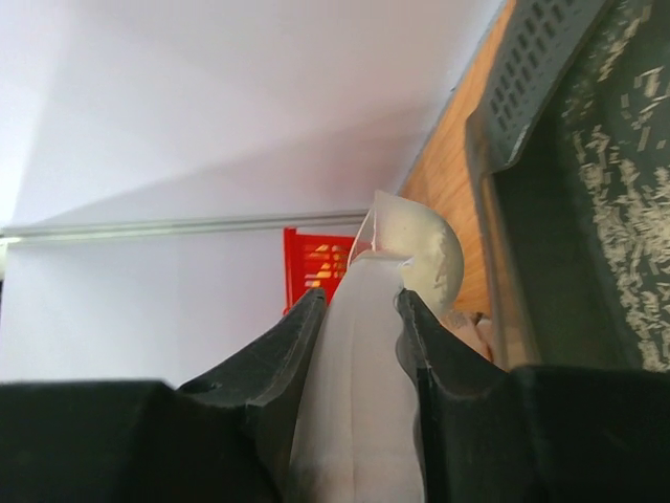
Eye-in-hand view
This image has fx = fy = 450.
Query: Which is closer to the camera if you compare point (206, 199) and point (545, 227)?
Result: point (545, 227)
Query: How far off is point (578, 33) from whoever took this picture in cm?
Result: 21.6
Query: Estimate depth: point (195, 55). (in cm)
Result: 53.8
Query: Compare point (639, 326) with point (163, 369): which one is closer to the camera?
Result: point (639, 326)
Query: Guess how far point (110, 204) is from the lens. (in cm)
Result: 101.9
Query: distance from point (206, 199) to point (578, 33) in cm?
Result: 91.2
